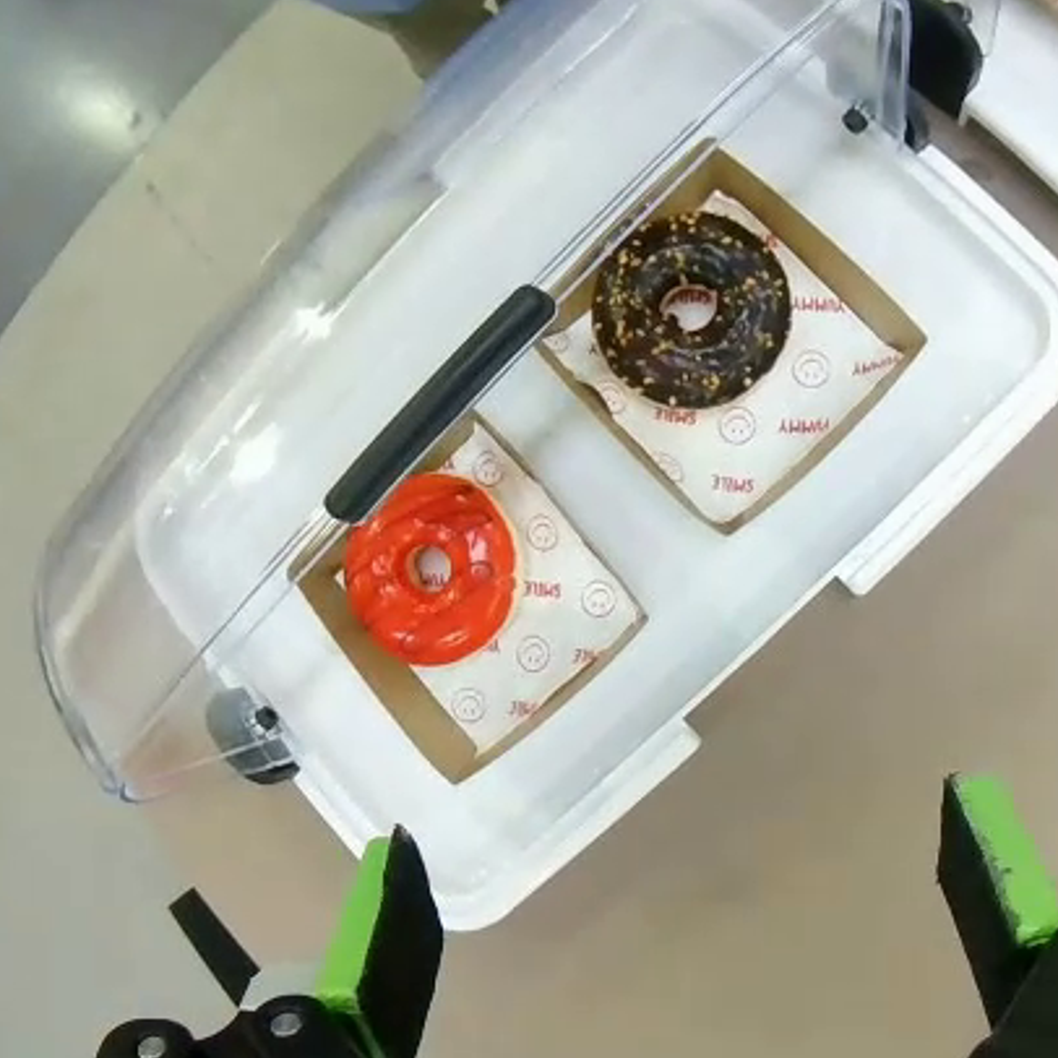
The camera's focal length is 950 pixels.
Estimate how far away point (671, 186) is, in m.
0.272
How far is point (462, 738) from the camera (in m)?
0.474
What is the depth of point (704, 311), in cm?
42.7
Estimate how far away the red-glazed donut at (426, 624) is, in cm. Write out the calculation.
Physical size ≈ 8.9 cm
Edge pixels: (373, 635), (500, 508)
Size in the image = √((500 - 373)² + (635 - 508)²) = 180 px
Distance from the camera = focal length · physical size / size in the image = 950 · 8.9 / 180 = 47.0 cm
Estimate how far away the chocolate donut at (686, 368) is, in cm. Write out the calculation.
Physical size ≈ 9.3 cm
Edge pixels: (622, 380), (762, 240)
Size in the image = √((762 - 622)² + (380 - 240)²) = 198 px
Distance from the camera = focal length · physical size / size in the image = 950 · 9.3 / 198 = 44.6 cm
